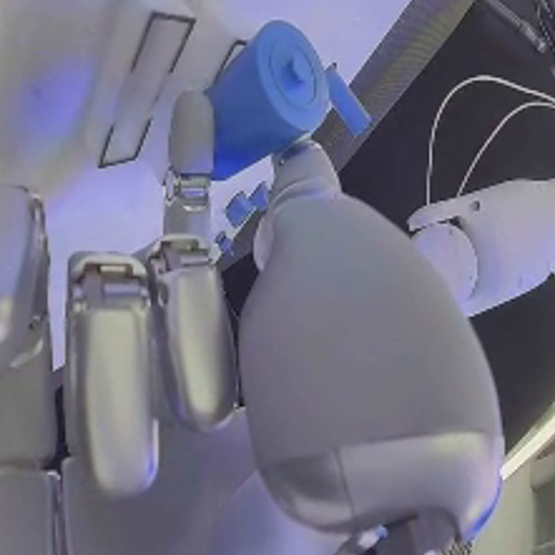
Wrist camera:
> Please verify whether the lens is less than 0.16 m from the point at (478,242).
no
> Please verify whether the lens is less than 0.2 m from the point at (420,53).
no
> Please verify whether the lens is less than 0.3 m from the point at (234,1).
yes
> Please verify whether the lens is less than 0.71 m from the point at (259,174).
yes
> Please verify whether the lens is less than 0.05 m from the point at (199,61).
no
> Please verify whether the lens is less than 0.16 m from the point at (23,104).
yes
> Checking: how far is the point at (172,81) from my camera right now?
Roughly 0.108 m from the viewpoint.
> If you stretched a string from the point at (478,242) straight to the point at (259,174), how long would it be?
That's roughly 0.246 m.
